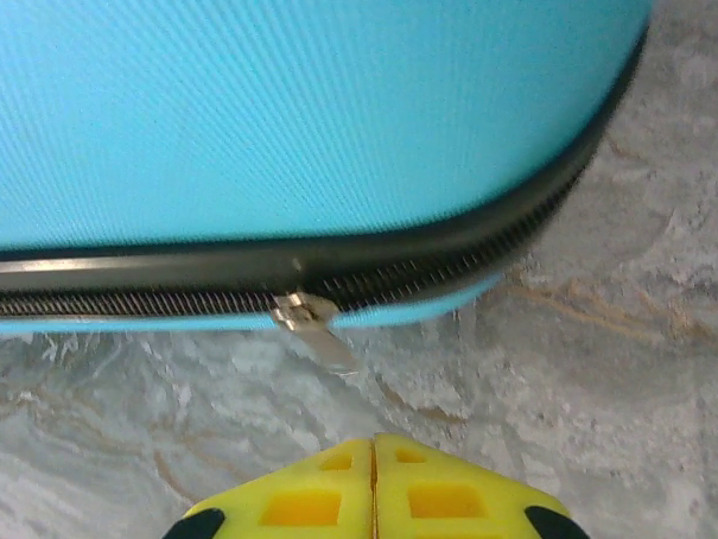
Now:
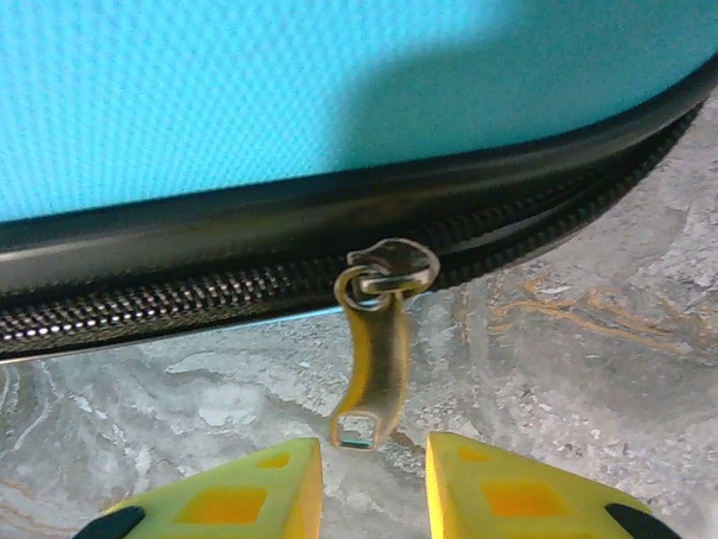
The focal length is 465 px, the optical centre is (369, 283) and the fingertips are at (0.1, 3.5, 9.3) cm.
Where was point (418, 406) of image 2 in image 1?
[410, 370]
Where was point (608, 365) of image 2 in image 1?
[582, 347]
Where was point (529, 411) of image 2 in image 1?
[507, 382]
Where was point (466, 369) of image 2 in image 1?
[455, 342]
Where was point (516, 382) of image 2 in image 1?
[498, 356]
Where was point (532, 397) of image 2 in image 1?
[510, 370]
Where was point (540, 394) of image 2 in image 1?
[518, 368]
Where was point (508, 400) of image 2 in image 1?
[489, 371]
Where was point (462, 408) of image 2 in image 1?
[447, 375]
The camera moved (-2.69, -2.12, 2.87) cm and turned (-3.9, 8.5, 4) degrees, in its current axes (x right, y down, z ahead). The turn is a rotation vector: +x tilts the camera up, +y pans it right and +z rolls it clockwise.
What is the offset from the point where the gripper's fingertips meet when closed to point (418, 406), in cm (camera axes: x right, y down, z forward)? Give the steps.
In image 1: (410, 370)
Lens distortion: small
Corrected for the turn = (410, 370) rotated by (3.9, -8.5, -4) degrees = (346, 337)
Parallax in x = 346 - 418 = -72 px
Pixels from centre = 346 - 369 = -23 px
Depth = (focal length * move right - pixels from centre * move ahead) / parallax = (465 * (-2.69) - (-23) * 2.87) / (-72) = (-1250.85 - (-66.01)) / (-72) = -1184.84 / (-72) = 16.5 cm
Right of the camera = (x - centre x) * depth / focal length = (418 - 369) * 16.5 / 465 = 1.7 cm
Down from the camera = (y - centre y) * depth / focal length = (406 - 283) * 16.5 / 465 = 4.4 cm
Offset = (right, down, depth) - fingertips = (1.7, 4.4, 16.5) - (0.1, 3.5, 9.3) = (1.6, 0.9, 7.2) cm
Would the fingertips close on that exact spot? no
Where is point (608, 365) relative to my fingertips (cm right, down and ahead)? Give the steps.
In image 1: (582, 347)
Lens distortion: small
Corrected for the turn = (582, 347) rotated by (3.9, -8.5, -4) degrees = (505, 301)
Parallax in x = 505 - 608 = -103 px
Pixels from centre = 505 - 369 = 136 px
Depth = (focal length * move right - pixels from centre * move ahead) / parallax = (465 * (-2.69) - 136 * 2.87) / (-103) = (-1250.85 - 390.32) / (-103) = -1641.17 / (-103) = 15.9 cm
Right of the camera = (x - centre x) * depth / focal length = (608 - 369) * 15.9 / 465 = 8.2 cm
Down from the camera = (y - centre y) * depth / focal length = (365 - 283) * 15.9 / 465 = 2.8 cm
Offset = (right, down, depth) - fingertips = (8.2, 2.8, 15.9) - (0.1, 3.5, 9.3) = (8.1, -0.7, 6.6) cm
Would the fingertips close on that exact spot? no
